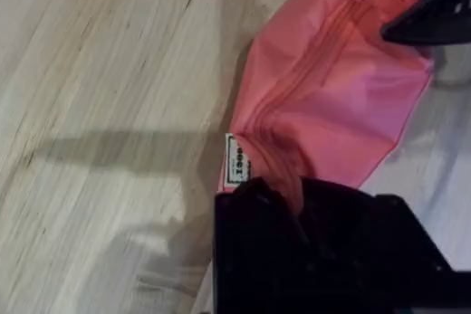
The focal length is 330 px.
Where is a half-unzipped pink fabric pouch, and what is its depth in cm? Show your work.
Location: (334, 82)
Opposite edges: (265, 27), (398, 139)
Apparent size = √((398 − 265)² + (139 − 27)²) = 174 px
Physical size ≈ 10.8 cm
Distance = focal length × physical size / apparent size = 330 × 10.8 / 174 = 20.5 cm
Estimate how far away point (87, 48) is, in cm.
24.3
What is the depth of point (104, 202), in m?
0.236
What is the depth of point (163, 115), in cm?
24.6
